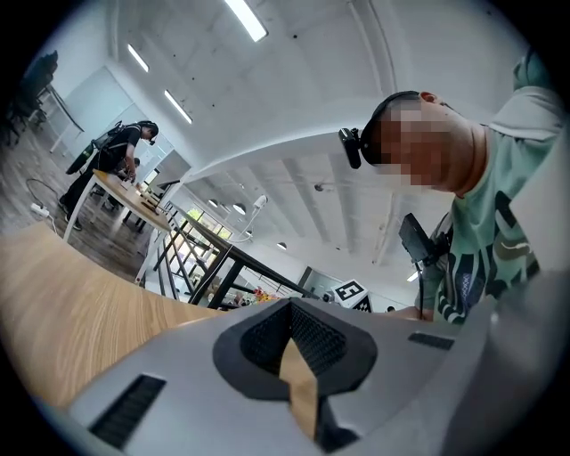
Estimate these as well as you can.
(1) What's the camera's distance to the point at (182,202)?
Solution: 20.0 feet
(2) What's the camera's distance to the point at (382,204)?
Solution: 9.4 feet
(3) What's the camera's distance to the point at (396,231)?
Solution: 10.3 feet
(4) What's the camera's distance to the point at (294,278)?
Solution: 23.1 feet
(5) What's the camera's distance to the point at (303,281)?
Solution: 23.3 feet
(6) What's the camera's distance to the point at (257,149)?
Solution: 5.2 feet
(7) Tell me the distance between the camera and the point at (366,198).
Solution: 10.1 feet
